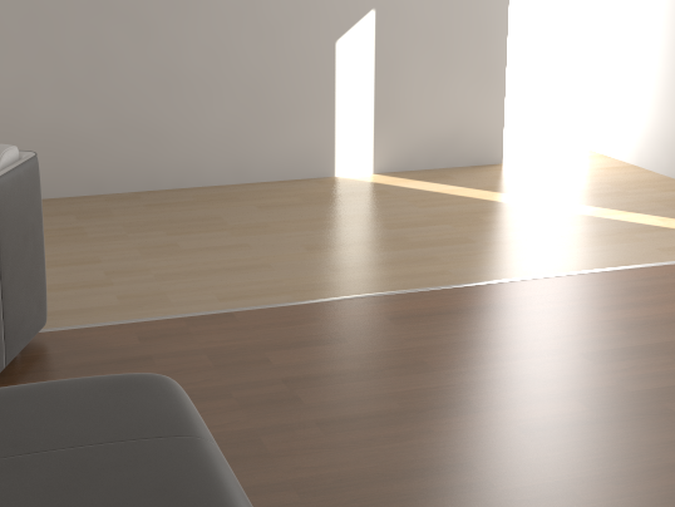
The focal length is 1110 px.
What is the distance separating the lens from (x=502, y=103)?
6.56m

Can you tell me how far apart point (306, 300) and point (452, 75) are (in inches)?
100

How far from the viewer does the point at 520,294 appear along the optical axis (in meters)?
4.39

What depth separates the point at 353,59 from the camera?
616cm

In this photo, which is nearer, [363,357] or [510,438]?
[510,438]

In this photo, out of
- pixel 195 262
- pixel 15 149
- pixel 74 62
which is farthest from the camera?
pixel 74 62

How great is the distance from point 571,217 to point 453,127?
48.4 inches

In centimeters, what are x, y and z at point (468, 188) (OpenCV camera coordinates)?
(70, -35, 605)

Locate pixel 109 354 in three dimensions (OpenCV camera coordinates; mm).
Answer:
(-769, 341, 3739)

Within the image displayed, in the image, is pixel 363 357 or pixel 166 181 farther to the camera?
pixel 166 181

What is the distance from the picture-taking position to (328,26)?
19.9ft

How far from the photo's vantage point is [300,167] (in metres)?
6.23

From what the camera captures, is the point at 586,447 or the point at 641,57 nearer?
the point at 586,447

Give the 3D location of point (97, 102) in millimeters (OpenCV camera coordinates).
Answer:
(-1259, -791, 5728)

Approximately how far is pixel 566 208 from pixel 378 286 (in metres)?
1.59

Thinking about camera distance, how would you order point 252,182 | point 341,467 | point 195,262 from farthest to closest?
point 252,182 → point 195,262 → point 341,467

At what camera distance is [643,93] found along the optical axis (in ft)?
21.3

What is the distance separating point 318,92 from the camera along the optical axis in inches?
242

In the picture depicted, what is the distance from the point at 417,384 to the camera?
11.6ft

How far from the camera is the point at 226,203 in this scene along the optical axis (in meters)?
5.70

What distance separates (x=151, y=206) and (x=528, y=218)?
1.88 metres

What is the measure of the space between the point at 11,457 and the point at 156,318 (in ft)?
5.92

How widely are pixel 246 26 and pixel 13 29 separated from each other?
1.23 m
